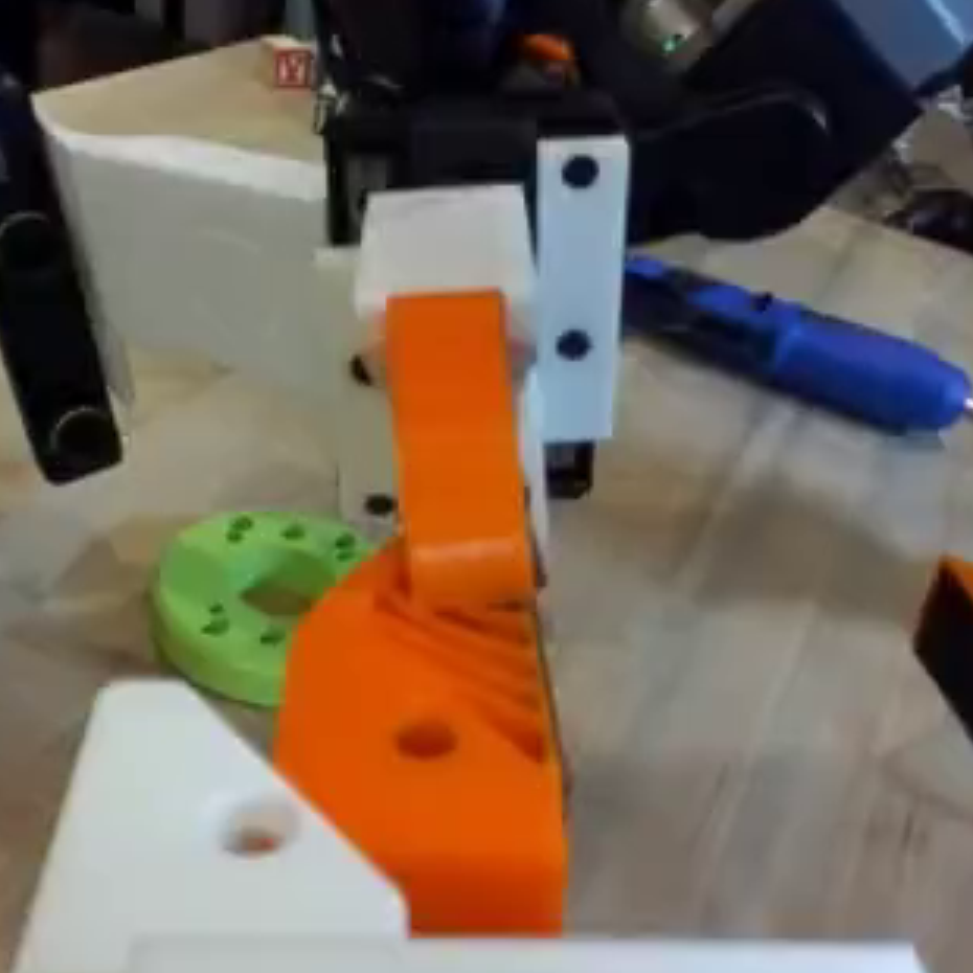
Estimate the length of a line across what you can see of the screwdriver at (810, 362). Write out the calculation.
Physical size ≈ 4.5 cm
Edge pixels: (799, 398), (826, 317)
Apparent size = √((826 - 799)² + (398 - 317)²) = 85 px
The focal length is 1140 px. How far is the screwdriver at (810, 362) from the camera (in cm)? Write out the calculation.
Distance from the camera = focal length × physical size / apparent size = 1140 × 4.5 / 85 = 60.4 cm
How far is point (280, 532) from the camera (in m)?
0.42
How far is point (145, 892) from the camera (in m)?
0.10
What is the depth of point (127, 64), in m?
2.85
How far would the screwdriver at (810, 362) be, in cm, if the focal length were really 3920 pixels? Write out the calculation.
Distance from the camera = focal length × physical size / apparent size = 3920 × 4.5 / 85 = 207.5 cm
